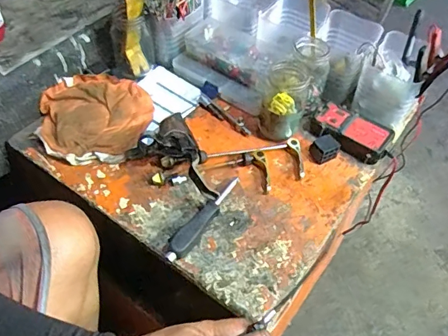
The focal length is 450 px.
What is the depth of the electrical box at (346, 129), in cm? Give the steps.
Edge pixels: (311, 118), (386, 152)
Real span across the view ≈ 12.1 cm
Span in pixels = √((386 − 311)² + (152 − 118)²) = 82 px
Distance = focal length × real span ÷ span in pixels = 450 × 12.1 ÷ 82 = 66.4 cm
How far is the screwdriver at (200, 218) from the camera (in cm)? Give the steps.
Edge pixels: (238, 180), (165, 254)
Real span across the view ≈ 13.0 cm
Span in pixels = √((238 − 165)² + (254 − 180)²) = 104 px
Distance = focal length × real span ÷ span in pixels = 450 × 13.0 ÷ 104 = 56.2 cm
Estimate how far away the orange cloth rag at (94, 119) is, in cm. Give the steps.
Edge pixels: (38, 109), (154, 109)
Real span across the view ≈ 16.9 cm
Span in pixels = 154 − 38 = 116 px
Distance = focal length × real span ÷ span in pixels = 450 × 16.9 ÷ 116 = 65.6 cm
